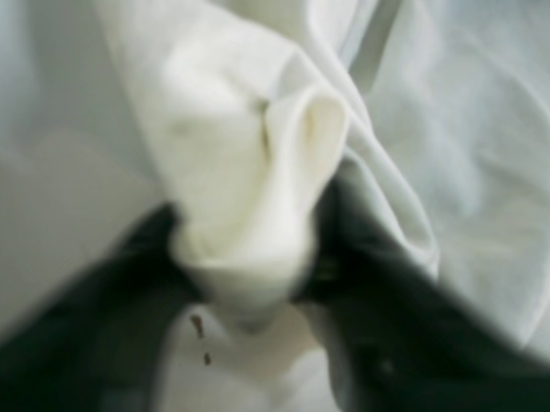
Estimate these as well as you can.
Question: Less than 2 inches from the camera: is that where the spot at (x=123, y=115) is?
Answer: nope

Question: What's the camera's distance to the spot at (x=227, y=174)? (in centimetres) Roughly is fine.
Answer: 9 centimetres

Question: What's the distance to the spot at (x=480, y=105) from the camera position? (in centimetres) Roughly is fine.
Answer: 16 centimetres

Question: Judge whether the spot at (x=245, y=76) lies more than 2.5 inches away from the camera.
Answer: yep

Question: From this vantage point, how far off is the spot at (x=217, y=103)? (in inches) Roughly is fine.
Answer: 4 inches

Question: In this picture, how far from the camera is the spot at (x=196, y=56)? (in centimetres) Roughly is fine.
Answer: 9 centimetres

